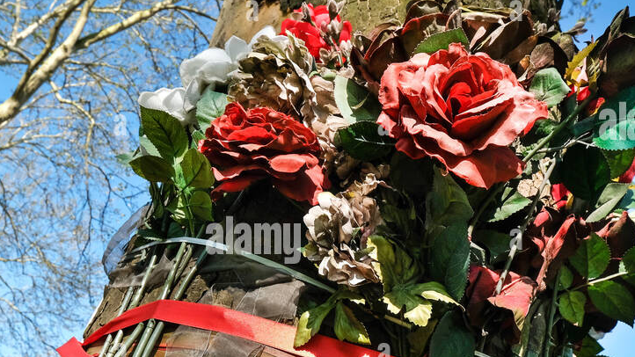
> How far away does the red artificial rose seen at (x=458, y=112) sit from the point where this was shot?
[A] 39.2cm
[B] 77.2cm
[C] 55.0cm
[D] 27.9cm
[C] 55.0cm
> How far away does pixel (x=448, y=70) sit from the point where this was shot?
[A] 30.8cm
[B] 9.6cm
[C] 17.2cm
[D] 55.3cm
[D] 55.3cm
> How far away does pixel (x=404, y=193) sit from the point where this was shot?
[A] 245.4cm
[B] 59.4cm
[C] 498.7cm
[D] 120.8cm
[B] 59.4cm
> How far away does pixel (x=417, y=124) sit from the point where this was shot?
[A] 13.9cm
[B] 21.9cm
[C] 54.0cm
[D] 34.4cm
[C] 54.0cm
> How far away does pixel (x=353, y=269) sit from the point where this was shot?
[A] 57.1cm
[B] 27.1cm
[A] 57.1cm
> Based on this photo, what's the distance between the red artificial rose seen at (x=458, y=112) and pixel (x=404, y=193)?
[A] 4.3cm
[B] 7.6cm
[B] 7.6cm
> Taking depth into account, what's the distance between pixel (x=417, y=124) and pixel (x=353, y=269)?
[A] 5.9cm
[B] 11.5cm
[B] 11.5cm
